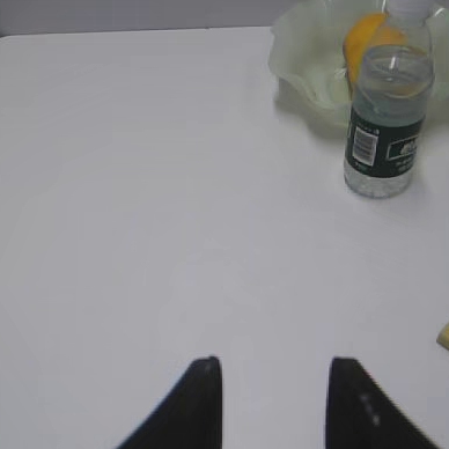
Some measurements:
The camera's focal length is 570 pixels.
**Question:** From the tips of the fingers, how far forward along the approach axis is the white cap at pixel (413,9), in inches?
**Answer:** 12.3

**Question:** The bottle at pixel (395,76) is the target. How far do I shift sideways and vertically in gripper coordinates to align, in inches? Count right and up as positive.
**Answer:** (+3.6, +1.7)

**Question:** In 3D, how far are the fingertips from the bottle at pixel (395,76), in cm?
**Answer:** 34.5

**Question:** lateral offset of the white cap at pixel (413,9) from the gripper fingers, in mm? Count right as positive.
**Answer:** +97

